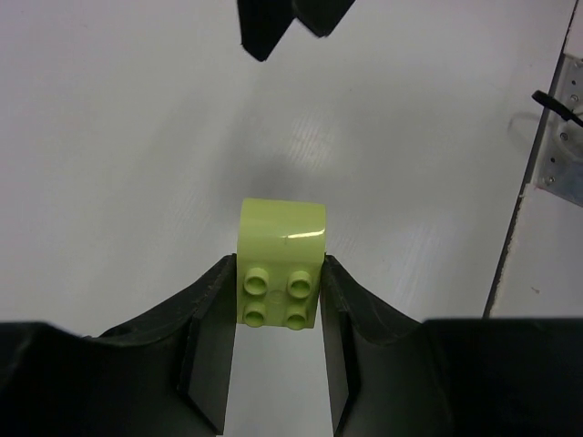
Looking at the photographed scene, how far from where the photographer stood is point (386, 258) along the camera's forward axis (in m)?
0.394

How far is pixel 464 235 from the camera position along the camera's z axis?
410 mm

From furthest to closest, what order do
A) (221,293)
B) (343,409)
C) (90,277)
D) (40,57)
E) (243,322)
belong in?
(40,57), (90,277), (243,322), (221,293), (343,409)

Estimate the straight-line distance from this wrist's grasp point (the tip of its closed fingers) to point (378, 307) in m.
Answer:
0.067

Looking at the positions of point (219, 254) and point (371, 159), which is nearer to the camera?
point (219, 254)

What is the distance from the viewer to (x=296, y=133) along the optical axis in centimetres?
41.6

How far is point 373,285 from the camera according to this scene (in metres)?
0.386

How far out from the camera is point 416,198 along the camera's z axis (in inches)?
16.29

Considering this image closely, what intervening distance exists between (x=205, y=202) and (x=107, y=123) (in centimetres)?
14.2

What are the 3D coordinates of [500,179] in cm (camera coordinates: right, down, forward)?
(25.0, -4.8, 43.1)

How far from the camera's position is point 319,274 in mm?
129

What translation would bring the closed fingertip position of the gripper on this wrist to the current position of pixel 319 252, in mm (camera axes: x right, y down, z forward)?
(15, -6, -22)

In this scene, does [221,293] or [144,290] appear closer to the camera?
[221,293]

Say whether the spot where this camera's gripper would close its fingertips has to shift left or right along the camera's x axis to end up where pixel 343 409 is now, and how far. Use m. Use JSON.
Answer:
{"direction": "right", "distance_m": 0.017}

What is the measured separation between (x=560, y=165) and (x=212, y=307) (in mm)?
498

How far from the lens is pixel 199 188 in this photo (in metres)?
0.388

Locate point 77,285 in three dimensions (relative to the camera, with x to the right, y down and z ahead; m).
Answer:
(-0.216, 0.066, 0.352)

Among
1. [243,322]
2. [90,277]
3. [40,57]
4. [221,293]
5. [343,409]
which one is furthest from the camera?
[40,57]

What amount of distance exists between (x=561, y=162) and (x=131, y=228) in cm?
51.2

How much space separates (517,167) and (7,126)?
1.931 feet

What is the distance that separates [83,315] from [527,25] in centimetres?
66.0

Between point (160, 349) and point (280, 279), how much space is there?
0.233 ft

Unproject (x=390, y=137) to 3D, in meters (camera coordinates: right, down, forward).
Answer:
(0.115, -0.099, 0.429)

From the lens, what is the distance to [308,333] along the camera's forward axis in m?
0.366

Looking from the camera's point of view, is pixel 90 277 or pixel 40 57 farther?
pixel 40 57

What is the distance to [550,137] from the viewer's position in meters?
0.448

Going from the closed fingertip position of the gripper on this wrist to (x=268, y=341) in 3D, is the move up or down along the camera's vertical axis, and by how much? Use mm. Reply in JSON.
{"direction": "down", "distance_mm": 106}
